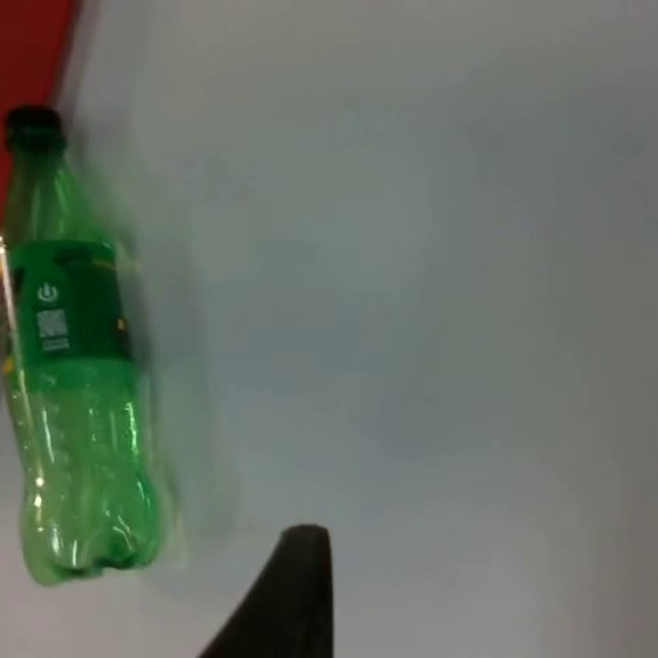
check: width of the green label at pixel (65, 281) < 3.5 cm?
Nope

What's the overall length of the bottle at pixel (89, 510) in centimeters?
24.4 cm

